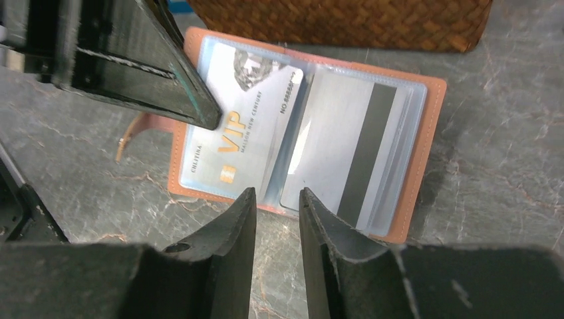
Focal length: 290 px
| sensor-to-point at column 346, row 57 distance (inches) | 10.1 |
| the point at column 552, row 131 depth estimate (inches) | 7.4 |
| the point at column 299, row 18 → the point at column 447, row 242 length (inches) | 8.1 |
